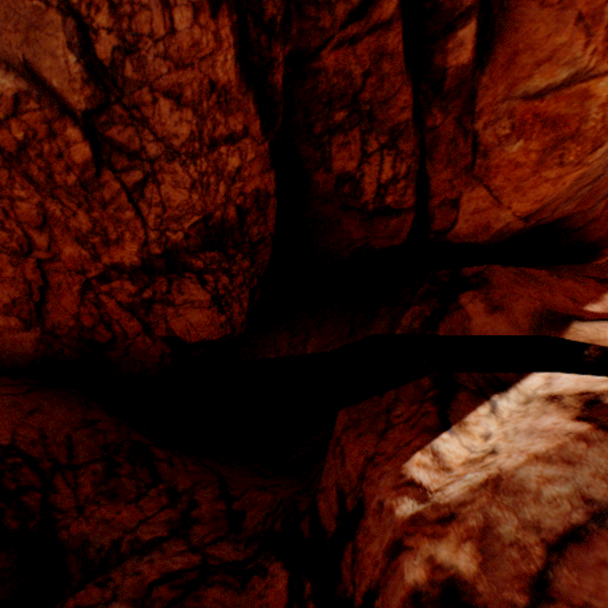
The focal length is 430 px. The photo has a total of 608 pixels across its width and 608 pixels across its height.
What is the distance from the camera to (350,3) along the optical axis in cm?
514

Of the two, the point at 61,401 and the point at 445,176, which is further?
the point at 61,401

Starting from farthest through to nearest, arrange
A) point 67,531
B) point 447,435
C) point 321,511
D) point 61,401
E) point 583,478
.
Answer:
point 61,401
point 67,531
point 321,511
point 447,435
point 583,478

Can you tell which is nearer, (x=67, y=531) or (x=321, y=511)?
(x=321, y=511)

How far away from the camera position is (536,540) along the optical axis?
11.8 feet

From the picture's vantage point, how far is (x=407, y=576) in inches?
144

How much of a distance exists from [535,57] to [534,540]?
18.7ft

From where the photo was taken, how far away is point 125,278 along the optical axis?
23.5 ft

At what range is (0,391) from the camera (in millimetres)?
7024

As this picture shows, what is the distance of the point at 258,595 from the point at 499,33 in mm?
7403

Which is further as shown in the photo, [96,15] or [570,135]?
[570,135]

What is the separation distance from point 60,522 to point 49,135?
526 cm

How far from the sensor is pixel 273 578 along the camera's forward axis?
471 cm

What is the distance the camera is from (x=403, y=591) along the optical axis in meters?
3.64

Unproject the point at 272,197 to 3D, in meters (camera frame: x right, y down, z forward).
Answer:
(-0.51, -1.65, 6.45)

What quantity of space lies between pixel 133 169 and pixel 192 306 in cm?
261

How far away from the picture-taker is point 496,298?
22.0 ft

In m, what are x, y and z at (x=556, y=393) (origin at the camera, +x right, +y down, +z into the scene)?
(2.64, 0.92, 4.82)

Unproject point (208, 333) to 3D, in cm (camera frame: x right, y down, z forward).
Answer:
(-184, 54, 794)

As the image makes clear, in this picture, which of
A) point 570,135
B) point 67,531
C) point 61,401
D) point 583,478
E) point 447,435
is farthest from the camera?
point 61,401

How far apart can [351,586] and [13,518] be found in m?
4.46

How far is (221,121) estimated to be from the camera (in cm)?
562

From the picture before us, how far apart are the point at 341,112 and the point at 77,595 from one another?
6894mm
